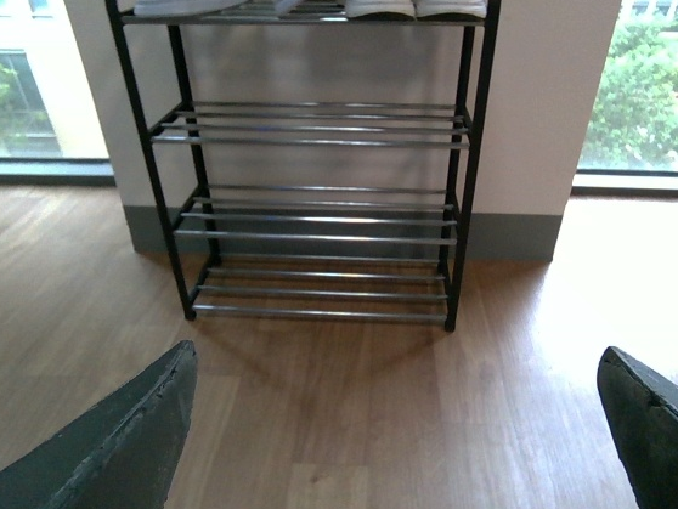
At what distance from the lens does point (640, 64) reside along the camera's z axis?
123.1 centimetres

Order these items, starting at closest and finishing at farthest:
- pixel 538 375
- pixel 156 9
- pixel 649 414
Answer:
pixel 649 414 → pixel 156 9 → pixel 538 375

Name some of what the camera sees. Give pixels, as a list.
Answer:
- shoe rack (311,171)

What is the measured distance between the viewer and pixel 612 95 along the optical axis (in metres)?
1.280

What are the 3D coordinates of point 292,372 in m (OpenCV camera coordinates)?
(-0.074, 0.190, 0.786)

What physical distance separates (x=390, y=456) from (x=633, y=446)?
62.1cm

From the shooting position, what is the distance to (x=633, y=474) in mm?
87

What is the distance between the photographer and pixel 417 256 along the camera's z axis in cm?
105.5

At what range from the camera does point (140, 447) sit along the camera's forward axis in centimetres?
7.8

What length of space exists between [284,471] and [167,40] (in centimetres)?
74.6

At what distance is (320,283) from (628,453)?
90.5 cm

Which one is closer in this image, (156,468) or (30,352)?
(156,468)

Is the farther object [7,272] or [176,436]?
[7,272]

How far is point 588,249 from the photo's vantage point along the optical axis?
1074mm

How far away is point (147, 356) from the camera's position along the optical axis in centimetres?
82.4

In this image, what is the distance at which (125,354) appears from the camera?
82.9 centimetres

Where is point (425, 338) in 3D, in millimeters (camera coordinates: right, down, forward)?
(153, 147, 843)

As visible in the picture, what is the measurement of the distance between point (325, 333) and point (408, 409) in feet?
0.698
